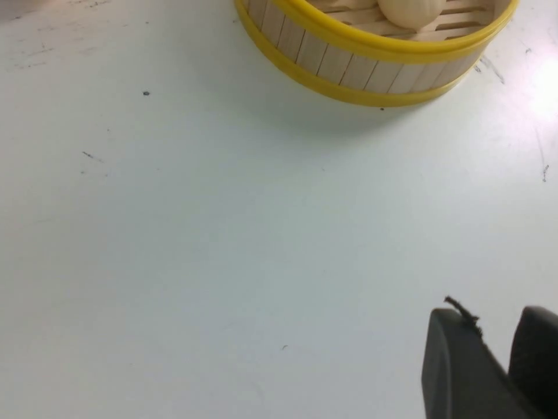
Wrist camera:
(1) Tell me how far into the scene the point at (204, 326) sits, measured from the camera. Answer in m. A rough figure will do. Format: JSON
Solution: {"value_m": 0.32}
(2) Say whether the point at (394, 274) is located less than 0.79 m from the camera that shot this. Format: JSON
Solution: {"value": true}
(3) Distance of the point at (121, 88) from the lens? Answer in m. A rough figure will do. Format: JSON
Solution: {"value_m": 0.38}
(4) Estimate depth: the point at (47, 92). Answer in m. A rough figure will do. Format: JSON
Solution: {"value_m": 0.36}
(5) Say the depth of the point at (220, 285). Answer in m. A rough figure will do. Format: JSON
Solution: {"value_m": 0.33}
(6) If I'm looking through this camera, how far away is the point at (304, 141)? Answer in m. A rough figure will do. Format: JSON
Solution: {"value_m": 0.39}
(7) Is the separation between the point at (103, 94) and the camera under 0.5 m? Format: JSON
Solution: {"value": true}
